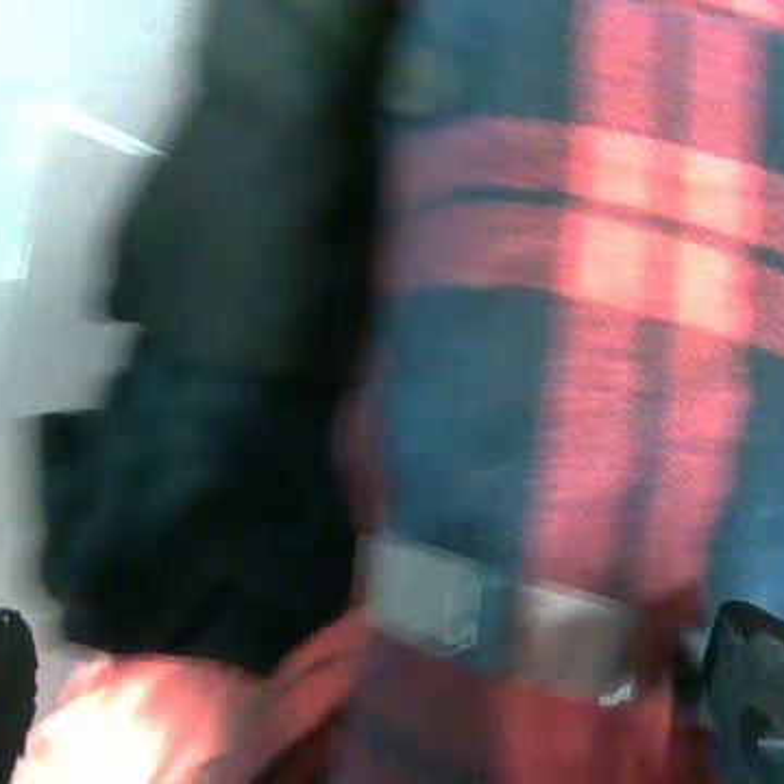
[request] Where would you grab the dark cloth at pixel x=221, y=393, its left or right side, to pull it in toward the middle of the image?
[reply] Right
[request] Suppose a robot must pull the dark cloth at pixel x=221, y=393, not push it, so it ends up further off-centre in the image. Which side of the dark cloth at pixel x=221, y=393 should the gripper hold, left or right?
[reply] Left
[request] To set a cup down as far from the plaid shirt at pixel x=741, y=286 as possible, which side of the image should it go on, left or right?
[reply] Left
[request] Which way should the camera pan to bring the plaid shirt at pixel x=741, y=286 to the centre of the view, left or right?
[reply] Right
